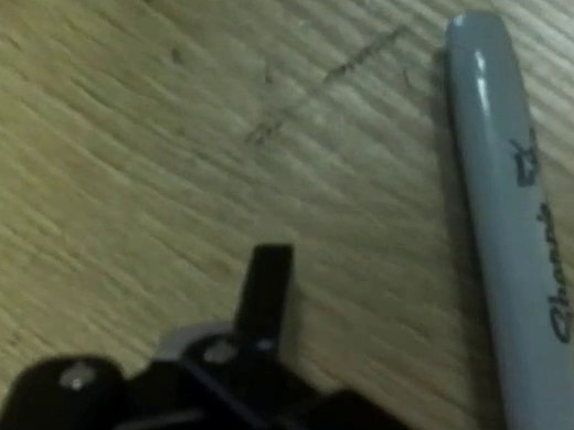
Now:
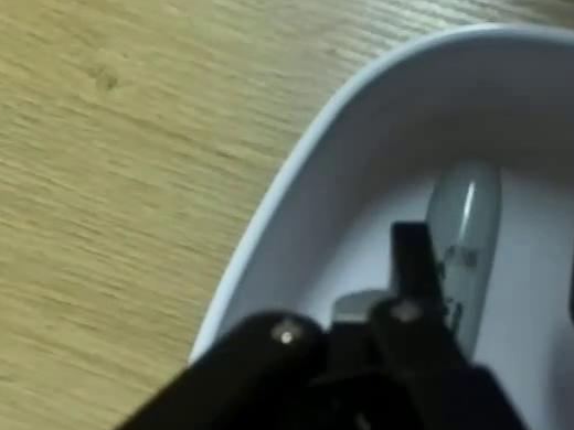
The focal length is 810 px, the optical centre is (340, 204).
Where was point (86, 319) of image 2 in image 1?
out of view
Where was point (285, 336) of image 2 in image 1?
on the gripper
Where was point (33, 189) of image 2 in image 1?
out of view
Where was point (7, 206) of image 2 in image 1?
out of view
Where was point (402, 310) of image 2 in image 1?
on the gripper
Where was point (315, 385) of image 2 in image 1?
on the gripper
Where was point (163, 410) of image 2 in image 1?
on the gripper
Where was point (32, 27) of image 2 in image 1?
out of view
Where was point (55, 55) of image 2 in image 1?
out of view
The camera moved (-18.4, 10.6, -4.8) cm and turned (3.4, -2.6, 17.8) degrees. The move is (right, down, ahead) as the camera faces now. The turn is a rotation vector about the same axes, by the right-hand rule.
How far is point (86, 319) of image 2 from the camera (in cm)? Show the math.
Match in image 1: out of view, so can't triangulate
Depth ≈ 23.9 cm
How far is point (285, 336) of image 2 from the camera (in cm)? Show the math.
Match in image 1: it moves with the camera, so can't triangulate
Depth ≈ 11.7 cm
